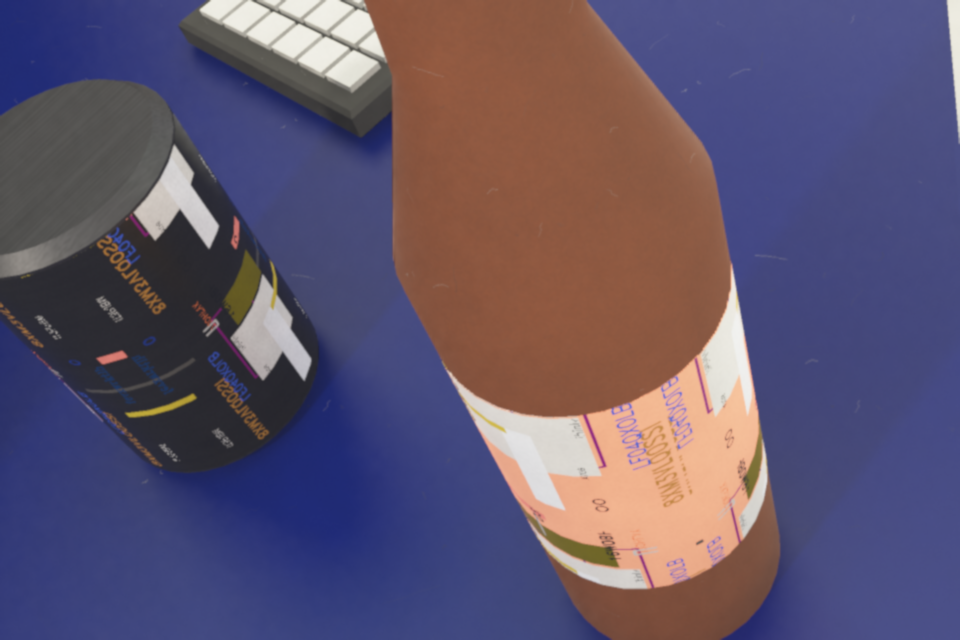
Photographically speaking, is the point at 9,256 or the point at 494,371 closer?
the point at 494,371

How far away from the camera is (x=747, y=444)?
242mm

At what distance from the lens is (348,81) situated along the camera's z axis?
0.45 meters

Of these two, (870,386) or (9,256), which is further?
(870,386)

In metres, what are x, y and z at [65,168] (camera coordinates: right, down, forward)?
(-0.111, -0.041, 0.304)

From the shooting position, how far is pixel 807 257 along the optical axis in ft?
1.16

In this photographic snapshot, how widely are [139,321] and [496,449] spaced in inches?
4.99

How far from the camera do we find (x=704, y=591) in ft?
0.88

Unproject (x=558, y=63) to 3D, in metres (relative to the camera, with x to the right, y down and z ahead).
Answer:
(0.011, -0.037, 0.164)

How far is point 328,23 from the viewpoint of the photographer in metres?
0.47

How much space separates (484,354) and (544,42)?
0.06 meters

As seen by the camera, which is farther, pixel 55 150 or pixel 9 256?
pixel 55 150

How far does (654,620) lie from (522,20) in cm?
16.9

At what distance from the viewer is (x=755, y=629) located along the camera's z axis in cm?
28.8

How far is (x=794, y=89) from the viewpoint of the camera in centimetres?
39.9

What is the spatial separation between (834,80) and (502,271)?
258 mm

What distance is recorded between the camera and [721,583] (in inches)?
10.54
